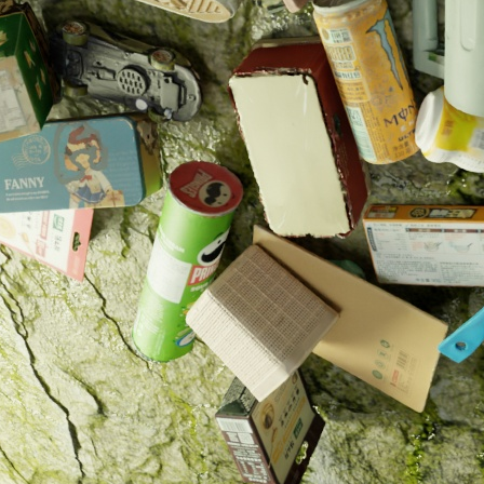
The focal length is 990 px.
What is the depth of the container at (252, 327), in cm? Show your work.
Edges: (217, 278), (303, 361)
Physical size across the view ≈ 11.6 cm
Size in pixels = √((303 - 217)² + (361 - 278)²) = 120 px
Depth = focal length × physical size / size in pixels = 990 × 11.6 / 120 = 95.7 cm
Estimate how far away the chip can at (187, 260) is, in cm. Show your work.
Edges: (215, 163), (149, 360)
Physical size across the view ≈ 20.9 cm
Size in pixels = √((215 - 149)² + (360 - 163)²) = 208 px
Depth = focal length × physical size / size in pixels = 990 × 20.9 / 208 = 99.5 cm
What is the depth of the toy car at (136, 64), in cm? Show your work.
Edges: (52, 50), (200, 90)
Physical size across the view ≈ 14.0 cm
Size in pixels = √((200 - 52)² + (90 - 50)²) = 153 px
Depth = focal length × physical size / size in pixels = 990 × 14.0 / 153 = 90.6 cm
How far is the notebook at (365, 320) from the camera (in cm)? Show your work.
Edges: (252, 232), (444, 337)
Physical size across the view ≈ 21.3 cm
Size in pixels = √((444 - 252)² + (337 - 232)²) = 219 px
Depth = focal length × physical size / size in pixels = 990 × 21.3 / 219 = 96.3 cm
